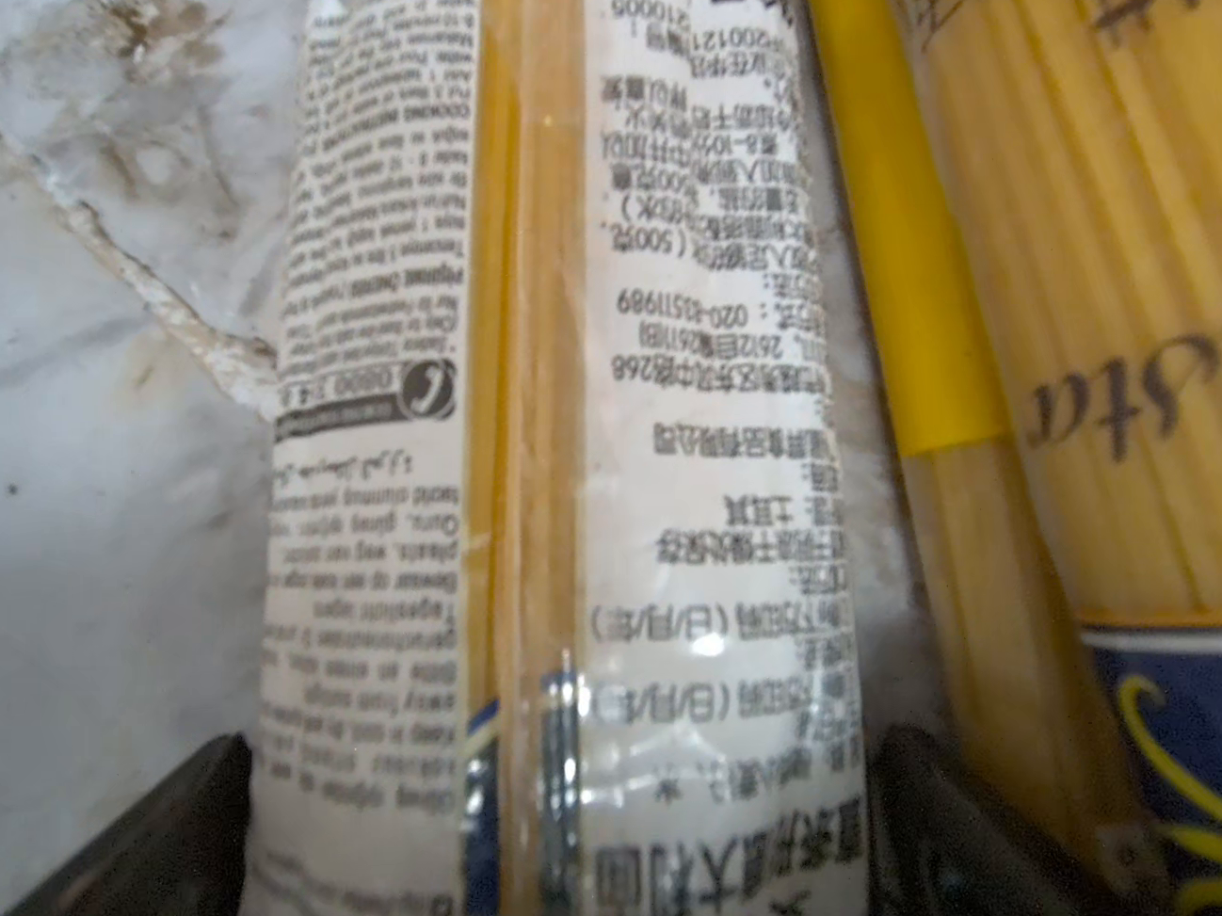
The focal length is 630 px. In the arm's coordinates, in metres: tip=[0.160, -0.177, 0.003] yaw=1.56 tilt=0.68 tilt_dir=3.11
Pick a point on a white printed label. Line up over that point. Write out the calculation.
White printed label: at (725, 757)
Spot straight below the gripper: (566, 781)
Error right in the picture ~ 0.016 m
Error up in the picture ~ 0.011 m
Picture right, in the arm's axes = (cos(yaw), sin(yaw)) = (cos(1.56), sin(1.56)) = (0.011, 1.000)
Picture up, in the arm's axes = (-sin(yaw), cos(yaw)) = (-1.000, 0.011)
Move = error right * picture right + error up * picture up = 0.016 * (0.011, 1.000) + 0.011 * (-1.000, 0.011) = (-0.011, 0.016) m
Goal = tip + move = (0.160, -0.177) + (-0.011, 0.016) = (0.149, -0.161) m
Length of the move = sqrt((-0.011)**2 + 0.016**2) = 0.019 m
Lined up to begin with (within 0.02 m)? 0.019 < 0.02, so yes
